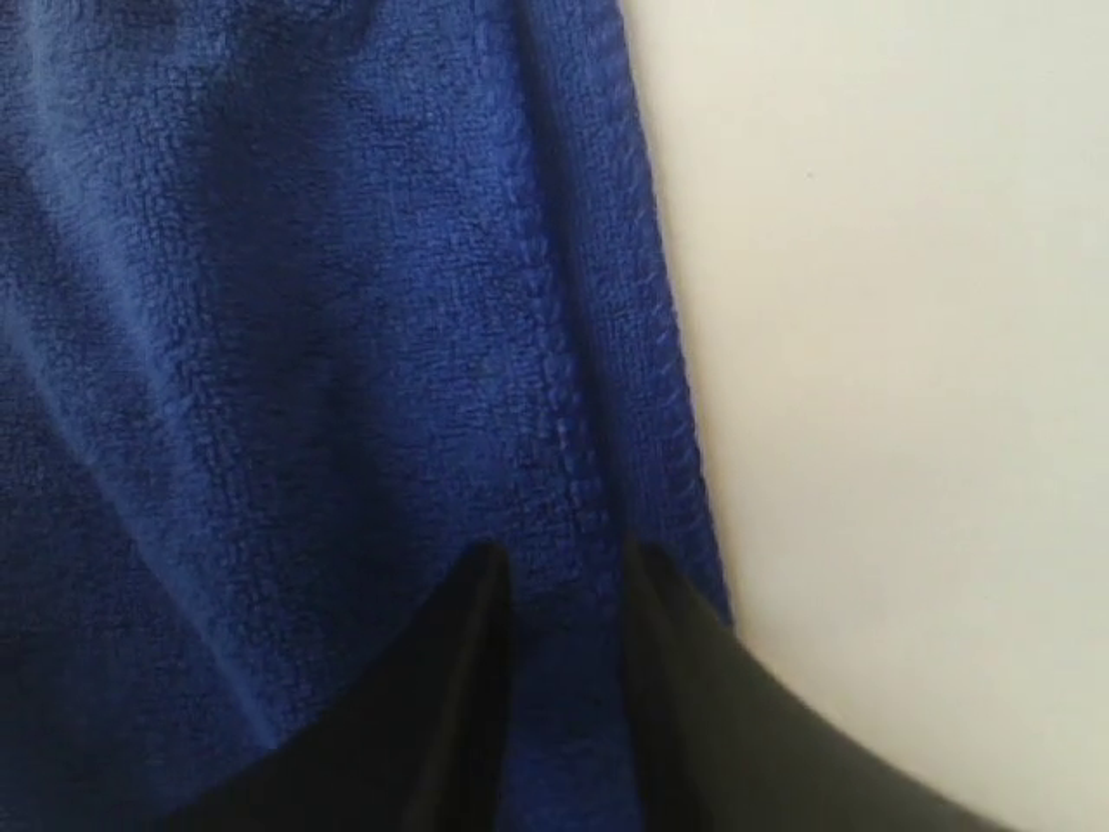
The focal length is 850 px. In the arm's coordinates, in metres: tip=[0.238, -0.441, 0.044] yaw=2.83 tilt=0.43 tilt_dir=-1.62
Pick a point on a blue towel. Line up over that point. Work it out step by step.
Blue towel: at (337, 325)
Going straight down, the gripper lands at: (569, 592)
Offset right in the image: about -0.037 m
Offset up in the image: about 0.041 m
Image right, in the arm's axes = (cos(yaw), sin(yaw)) = (cos(2.83), sin(2.83)) = (-0.952, 0.307)
Image up, in the arm's axes = (-sin(yaw), cos(yaw)) = (-0.307, -0.952)
Move = offset right * image right + offset up * image up = -0.037 * (-0.952, 0.307) + 0.041 * (-0.307, -0.952) = (0.023, -0.050) m
New position = tip + move = (0.238, -0.441) + (0.023, -0.050) = (0.261, -0.491) m
Length of the move = sqrt(0.023^2 + (-0.050)^2) = 0.055 m
Lined up to begin with (within 0.02 m)? 0.055 >= 0.02, so no
